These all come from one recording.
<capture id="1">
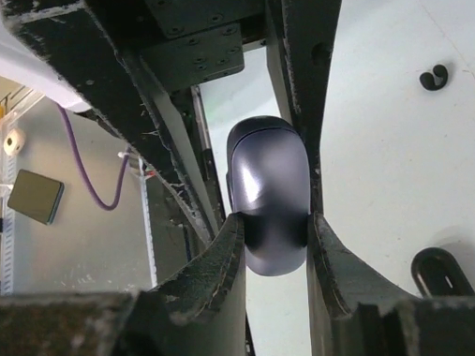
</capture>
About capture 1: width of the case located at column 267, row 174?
about 1.1 in
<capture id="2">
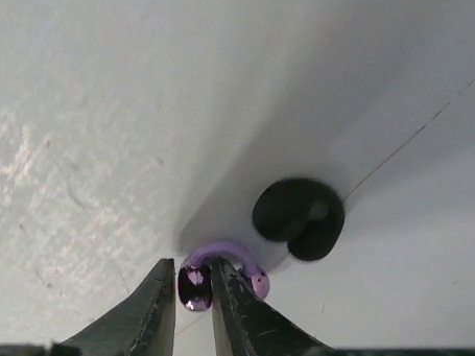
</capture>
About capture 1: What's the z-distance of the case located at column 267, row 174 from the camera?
about 5.3 in
